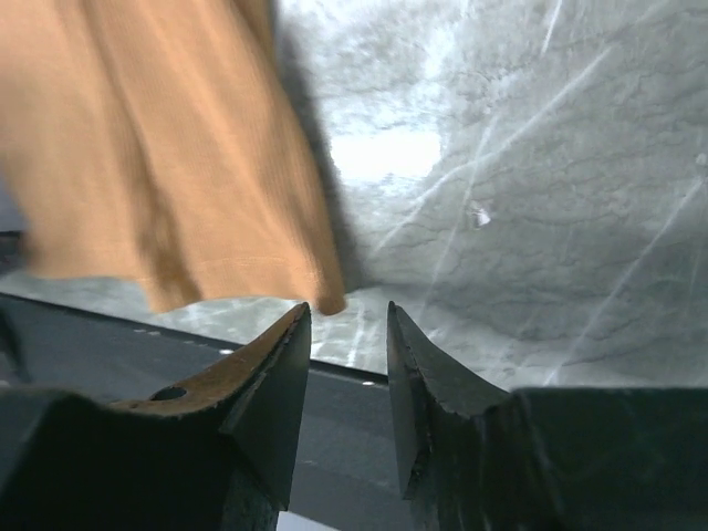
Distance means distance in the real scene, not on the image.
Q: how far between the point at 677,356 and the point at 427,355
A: Around 8.7 centimetres.
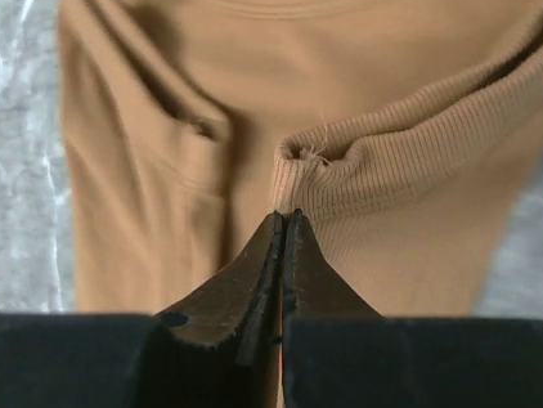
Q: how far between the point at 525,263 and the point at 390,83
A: Around 8.2 centimetres.
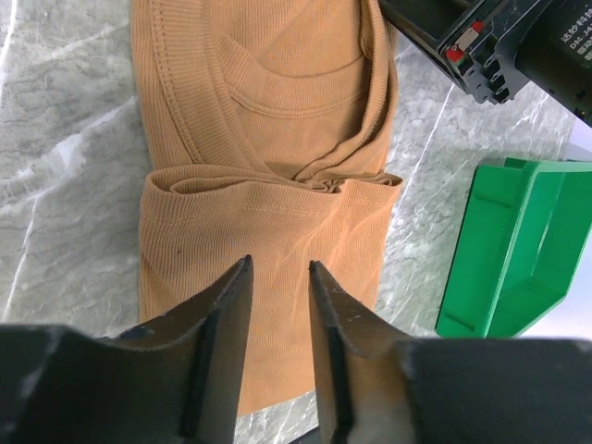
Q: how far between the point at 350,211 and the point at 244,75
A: Around 11.9 centimetres.
